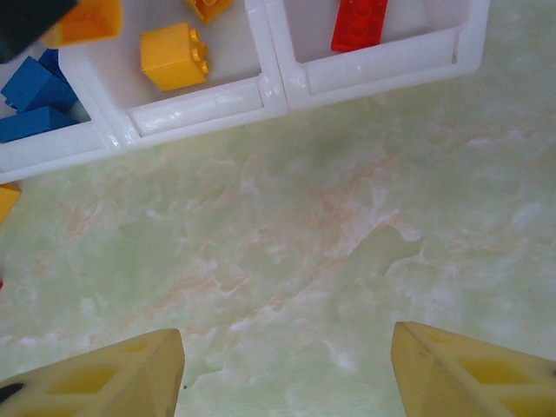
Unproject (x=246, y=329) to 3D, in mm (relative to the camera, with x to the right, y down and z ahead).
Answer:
(-24, 84, 235)

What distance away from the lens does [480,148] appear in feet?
0.74

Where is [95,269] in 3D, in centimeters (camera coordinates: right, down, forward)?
(-14.6, 4.8, 26.6)

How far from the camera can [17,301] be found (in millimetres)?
275

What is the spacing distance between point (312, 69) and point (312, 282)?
5.45 inches

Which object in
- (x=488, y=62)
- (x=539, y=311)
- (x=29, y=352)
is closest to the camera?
(x=539, y=311)

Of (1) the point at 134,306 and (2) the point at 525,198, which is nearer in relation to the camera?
(2) the point at 525,198

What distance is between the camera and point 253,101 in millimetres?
222

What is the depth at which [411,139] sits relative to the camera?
9.24 inches

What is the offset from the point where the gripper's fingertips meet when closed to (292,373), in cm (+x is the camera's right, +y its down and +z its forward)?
(0.6, 7.3, 13.2)

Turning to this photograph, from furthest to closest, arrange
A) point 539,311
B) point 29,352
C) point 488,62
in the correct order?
point 29,352
point 488,62
point 539,311

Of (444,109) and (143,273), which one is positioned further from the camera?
(143,273)

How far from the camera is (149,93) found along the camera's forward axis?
0.27 m

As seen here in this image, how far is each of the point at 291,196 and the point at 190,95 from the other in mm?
97

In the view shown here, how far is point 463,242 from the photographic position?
0.22m

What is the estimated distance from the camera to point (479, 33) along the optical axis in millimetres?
192

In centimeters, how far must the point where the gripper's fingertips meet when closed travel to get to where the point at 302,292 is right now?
14.1

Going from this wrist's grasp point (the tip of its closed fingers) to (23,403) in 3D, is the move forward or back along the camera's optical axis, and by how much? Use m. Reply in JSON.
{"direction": "back", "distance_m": 0.034}

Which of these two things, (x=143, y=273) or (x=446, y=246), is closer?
(x=446, y=246)

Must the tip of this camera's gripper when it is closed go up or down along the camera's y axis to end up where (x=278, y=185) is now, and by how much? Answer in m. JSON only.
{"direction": "up", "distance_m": 0.054}

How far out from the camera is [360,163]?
0.784 feet

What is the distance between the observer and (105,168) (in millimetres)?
280

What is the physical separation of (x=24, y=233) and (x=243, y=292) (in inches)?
7.91

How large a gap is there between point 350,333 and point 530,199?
144 mm

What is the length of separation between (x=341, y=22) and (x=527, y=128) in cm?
14.3

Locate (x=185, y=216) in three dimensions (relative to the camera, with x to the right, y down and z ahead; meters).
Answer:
(-0.073, 0.006, 0.259)

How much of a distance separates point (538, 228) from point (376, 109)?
0.426ft
